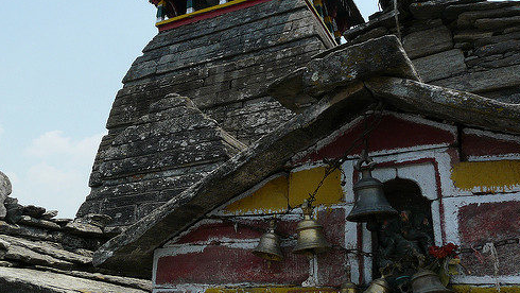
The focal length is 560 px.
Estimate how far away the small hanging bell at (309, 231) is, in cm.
367.8
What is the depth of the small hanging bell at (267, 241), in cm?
383.0
